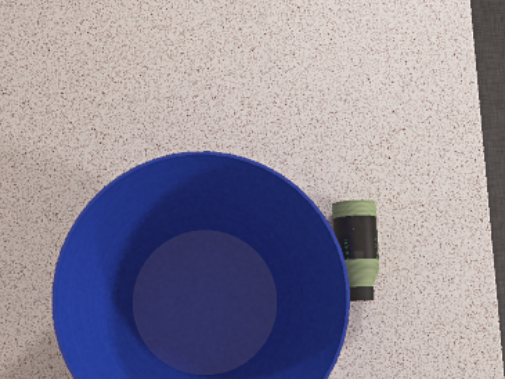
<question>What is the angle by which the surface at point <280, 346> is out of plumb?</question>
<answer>25°.</answer>
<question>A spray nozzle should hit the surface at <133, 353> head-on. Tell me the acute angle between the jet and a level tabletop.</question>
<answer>25°.</answer>
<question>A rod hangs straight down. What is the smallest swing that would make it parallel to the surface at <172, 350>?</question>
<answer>90°.</answer>
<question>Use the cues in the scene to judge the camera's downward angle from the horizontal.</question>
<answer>79°.</answer>
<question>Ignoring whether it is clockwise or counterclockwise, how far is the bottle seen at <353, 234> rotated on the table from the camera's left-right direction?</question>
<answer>88°.</answer>
